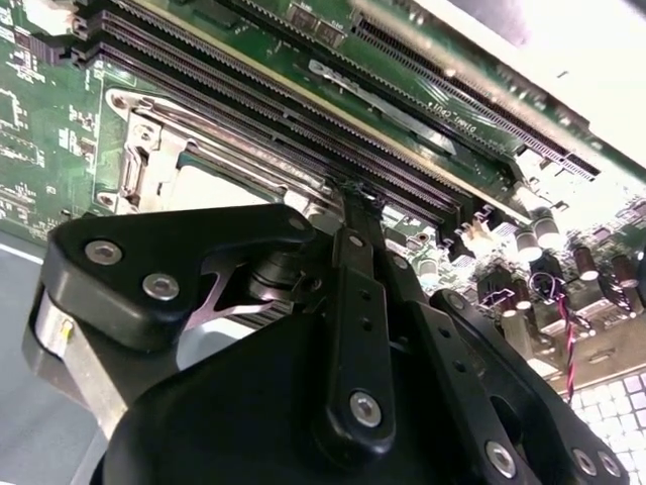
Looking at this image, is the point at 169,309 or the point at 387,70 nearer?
the point at 169,309

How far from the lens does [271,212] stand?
0.114 meters

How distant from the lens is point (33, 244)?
0.704 feet

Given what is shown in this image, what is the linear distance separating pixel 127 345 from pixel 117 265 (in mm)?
14

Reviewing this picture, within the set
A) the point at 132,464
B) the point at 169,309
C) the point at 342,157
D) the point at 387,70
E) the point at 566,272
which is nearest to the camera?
the point at 132,464

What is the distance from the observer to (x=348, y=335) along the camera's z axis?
76 millimetres

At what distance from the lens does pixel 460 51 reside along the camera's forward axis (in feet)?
0.152

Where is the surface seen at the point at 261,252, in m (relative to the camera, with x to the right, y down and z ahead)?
(-0.015, 0.003, 0.103)

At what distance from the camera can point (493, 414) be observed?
0.240 feet

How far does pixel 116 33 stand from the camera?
11.8 cm

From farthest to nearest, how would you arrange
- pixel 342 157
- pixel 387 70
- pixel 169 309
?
1. pixel 342 157
2. pixel 387 70
3. pixel 169 309

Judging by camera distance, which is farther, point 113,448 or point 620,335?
point 620,335

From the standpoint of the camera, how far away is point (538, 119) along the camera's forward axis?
0.049 meters

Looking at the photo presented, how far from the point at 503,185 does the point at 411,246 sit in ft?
0.189

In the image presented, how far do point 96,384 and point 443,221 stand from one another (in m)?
0.124

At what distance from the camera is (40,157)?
167 millimetres

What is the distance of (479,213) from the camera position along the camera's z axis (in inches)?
5.30

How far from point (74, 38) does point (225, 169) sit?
0.195 feet

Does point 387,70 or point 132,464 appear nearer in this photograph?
point 132,464

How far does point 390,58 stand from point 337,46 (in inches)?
0.61

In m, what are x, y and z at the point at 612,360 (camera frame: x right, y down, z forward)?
(0.116, 0.048, 0.157)

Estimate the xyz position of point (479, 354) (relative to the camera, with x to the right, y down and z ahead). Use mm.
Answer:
(41, 30, 104)

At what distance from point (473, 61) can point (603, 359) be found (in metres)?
0.165
